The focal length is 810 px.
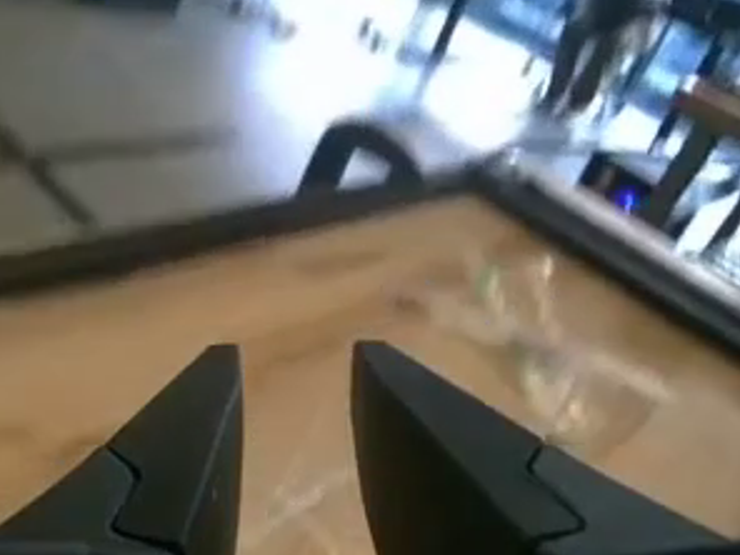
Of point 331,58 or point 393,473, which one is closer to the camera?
point 393,473

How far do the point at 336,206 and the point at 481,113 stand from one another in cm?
367.2

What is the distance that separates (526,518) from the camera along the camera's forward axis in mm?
65

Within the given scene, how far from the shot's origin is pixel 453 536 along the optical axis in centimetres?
7.5

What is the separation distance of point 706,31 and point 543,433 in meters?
3.932

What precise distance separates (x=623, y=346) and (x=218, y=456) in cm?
61.2

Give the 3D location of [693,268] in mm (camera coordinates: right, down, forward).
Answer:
(301, -10, 829)

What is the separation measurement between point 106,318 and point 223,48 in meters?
3.383

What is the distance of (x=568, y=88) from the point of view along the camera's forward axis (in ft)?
14.298

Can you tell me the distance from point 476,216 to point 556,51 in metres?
3.904

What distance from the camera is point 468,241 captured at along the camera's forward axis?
2.295 feet

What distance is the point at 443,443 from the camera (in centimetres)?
7.8

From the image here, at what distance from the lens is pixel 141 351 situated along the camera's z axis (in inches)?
16.14

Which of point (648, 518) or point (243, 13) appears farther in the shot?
point (243, 13)

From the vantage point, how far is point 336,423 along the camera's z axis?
0.431 metres

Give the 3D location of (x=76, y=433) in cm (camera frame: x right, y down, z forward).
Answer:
(-13.0, 7.0, 34.7)

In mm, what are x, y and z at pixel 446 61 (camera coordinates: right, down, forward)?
(426, -1257, 4762)

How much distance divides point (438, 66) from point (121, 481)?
4.735 metres

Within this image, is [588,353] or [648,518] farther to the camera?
[588,353]

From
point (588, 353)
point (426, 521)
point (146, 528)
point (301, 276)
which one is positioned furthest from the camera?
point (588, 353)

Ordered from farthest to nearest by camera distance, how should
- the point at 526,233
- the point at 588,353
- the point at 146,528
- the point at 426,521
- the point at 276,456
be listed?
1. the point at 526,233
2. the point at 588,353
3. the point at 276,456
4. the point at 426,521
5. the point at 146,528

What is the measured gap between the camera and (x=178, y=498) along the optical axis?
0.064m

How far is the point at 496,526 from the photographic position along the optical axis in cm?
6.7
